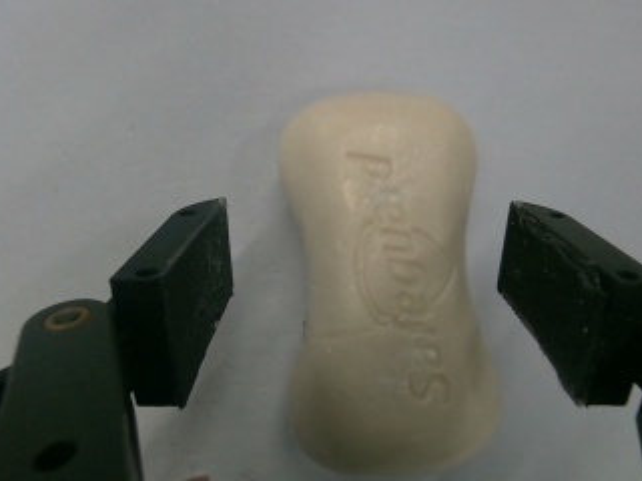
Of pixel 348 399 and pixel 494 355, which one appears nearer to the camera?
pixel 348 399

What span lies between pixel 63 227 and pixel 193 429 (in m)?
0.068

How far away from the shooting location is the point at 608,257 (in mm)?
75

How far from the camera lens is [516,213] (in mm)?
97

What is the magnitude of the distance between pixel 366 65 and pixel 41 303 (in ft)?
0.386

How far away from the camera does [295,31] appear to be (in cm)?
13.6

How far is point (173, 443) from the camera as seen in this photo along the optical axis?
0.391ft

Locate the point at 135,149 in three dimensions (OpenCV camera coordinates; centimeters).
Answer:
(-5.4, -2.7, 13.0)

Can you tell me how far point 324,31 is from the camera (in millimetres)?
137

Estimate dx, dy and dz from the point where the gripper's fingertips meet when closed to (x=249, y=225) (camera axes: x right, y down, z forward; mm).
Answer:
(-30, 0, 21)

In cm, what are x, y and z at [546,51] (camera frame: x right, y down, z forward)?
(7.4, -6.2, 13.9)

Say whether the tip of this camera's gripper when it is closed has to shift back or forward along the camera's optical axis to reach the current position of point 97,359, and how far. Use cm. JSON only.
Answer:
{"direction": "back", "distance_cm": 4.4}

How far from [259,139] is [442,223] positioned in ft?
0.205

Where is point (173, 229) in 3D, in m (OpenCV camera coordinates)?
(-0.029, -0.002, 0.087)

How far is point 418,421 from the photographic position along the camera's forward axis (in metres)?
0.091

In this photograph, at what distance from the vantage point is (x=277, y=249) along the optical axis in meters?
0.127

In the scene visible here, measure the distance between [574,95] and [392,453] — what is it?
4.87 inches

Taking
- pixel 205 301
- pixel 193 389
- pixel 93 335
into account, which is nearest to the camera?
pixel 93 335

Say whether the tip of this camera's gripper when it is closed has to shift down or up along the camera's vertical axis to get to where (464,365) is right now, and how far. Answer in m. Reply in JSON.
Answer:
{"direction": "down", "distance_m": 0.032}

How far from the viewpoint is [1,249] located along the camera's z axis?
0.408 feet

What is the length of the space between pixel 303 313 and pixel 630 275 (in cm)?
8.0

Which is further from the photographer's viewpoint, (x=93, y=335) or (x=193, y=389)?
(x=193, y=389)

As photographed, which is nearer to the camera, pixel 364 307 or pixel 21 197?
pixel 364 307

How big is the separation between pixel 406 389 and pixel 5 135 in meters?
0.131

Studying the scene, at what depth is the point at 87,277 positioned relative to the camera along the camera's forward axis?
124 millimetres

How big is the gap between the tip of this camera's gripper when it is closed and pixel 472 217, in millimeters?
44

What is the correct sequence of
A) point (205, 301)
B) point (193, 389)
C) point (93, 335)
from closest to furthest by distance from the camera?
point (93, 335)
point (205, 301)
point (193, 389)
